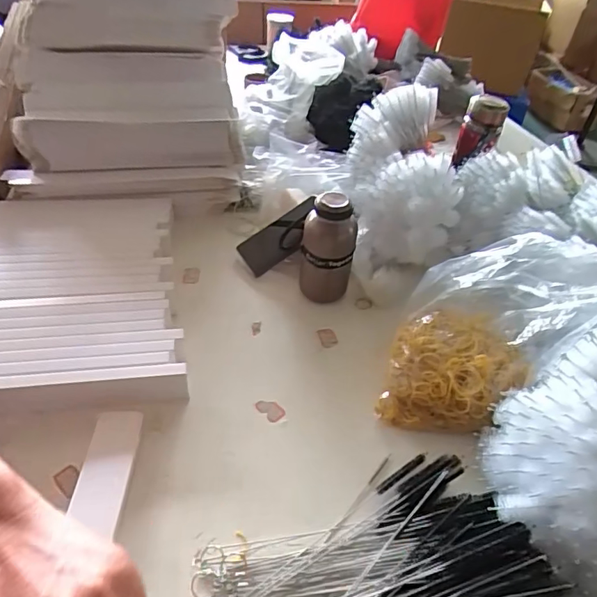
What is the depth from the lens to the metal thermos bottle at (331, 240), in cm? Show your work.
Edge pixels: (338, 192), (319, 303)
Physical size parallel to the image plane ≈ 17.1 cm
Size in pixels = √((338 − 319)² + (303 − 192)²) = 113 px
Focal length ≈ 490 px
Depth = focal length × physical size / size in pixels = 490 × 17.1 / 113 = 74.2 cm
